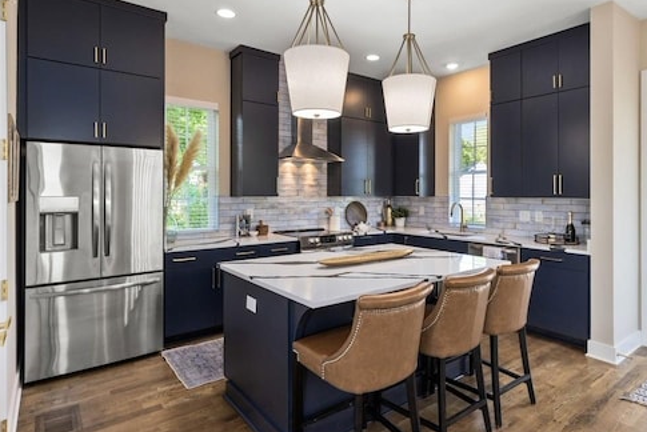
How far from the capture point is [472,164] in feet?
17.0

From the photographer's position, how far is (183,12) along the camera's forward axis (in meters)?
3.69

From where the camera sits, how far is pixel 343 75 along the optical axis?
234cm

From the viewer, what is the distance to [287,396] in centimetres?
225

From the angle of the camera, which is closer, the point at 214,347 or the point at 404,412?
the point at 404,412

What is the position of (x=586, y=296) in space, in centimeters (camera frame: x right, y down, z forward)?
(230, 70, 354)

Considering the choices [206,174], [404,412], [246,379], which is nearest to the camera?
[404,412]

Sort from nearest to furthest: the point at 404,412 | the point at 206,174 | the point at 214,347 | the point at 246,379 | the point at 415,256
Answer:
the point at 404,412
the point at 246,379
the point at 415,256
the point at 214,347
the point at 206,174

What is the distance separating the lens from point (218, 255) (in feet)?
13.4

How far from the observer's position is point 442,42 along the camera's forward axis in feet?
13.8

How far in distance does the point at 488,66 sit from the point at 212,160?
3419mm

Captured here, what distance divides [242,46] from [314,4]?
225 cm

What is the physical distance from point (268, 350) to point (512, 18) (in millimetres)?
3441

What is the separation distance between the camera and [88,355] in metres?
3.40

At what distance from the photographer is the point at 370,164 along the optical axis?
5.60 meters

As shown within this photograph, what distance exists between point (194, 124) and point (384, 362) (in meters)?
3.53

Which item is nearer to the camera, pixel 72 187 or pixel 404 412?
pixel 404 412

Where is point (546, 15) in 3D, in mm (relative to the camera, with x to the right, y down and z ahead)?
(1982, -1786, 3496)

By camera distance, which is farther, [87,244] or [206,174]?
[206,174]

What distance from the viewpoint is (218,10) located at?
3621 millimetres

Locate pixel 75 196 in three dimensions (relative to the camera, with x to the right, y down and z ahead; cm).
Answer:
(-188, -16, 329)

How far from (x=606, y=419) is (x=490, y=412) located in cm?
69

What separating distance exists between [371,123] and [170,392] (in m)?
3.94
